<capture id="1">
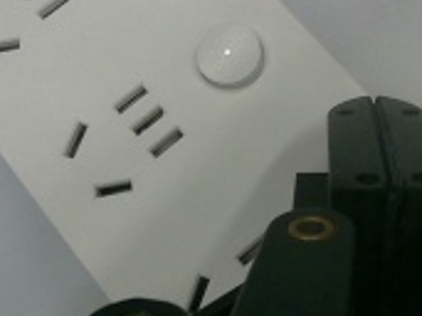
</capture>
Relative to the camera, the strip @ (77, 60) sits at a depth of 124 mm.
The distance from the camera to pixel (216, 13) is 119 mm.
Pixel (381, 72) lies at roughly 138 mm from the camera.
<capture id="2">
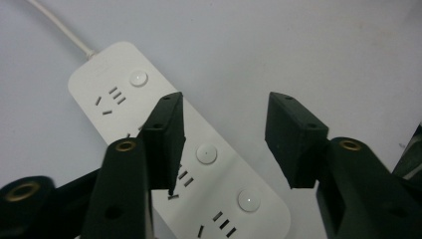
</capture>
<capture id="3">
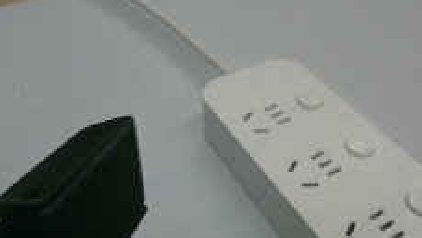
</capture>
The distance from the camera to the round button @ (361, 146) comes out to 188 mm.
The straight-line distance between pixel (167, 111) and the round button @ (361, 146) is 132 mm.
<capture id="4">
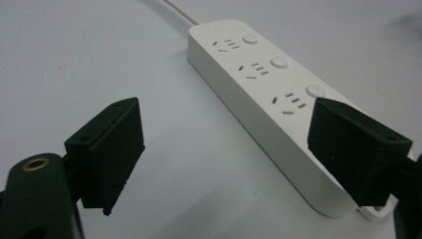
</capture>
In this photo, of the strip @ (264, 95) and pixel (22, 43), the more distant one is pixel (22, 43).
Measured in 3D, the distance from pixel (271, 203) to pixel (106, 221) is 97 mm.
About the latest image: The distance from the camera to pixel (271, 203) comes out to 133 mm.
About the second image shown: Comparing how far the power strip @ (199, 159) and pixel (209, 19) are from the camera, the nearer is the power strip @ (199, 159).
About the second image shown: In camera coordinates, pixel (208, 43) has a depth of 222 mm.
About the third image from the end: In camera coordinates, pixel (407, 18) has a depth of 217 mm.
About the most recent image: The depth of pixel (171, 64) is 225 mm.
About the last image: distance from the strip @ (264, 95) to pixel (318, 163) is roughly 60 mm
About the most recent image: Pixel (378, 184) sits 71 mm from the camera.
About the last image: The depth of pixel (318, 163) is 120 mm.
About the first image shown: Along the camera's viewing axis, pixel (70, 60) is 125 mm out.
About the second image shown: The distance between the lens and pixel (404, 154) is 172 mm.
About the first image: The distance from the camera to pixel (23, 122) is 124 mm.
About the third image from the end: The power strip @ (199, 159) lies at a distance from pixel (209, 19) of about 160 mm.
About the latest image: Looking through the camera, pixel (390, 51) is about 283 mm away.
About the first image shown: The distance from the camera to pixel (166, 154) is 115 mm.
